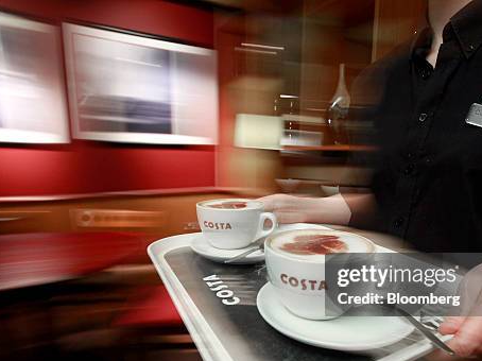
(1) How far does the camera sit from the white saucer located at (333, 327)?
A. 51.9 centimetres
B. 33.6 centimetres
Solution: B
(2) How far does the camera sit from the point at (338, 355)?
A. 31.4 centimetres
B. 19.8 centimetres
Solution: A
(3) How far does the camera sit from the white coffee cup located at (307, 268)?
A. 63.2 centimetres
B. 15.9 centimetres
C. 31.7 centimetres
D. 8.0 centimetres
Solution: C
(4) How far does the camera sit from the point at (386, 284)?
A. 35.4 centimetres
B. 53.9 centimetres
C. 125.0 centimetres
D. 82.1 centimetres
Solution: A
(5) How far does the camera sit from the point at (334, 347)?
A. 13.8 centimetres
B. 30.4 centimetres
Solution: B
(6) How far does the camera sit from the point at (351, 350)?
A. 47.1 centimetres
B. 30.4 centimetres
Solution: B
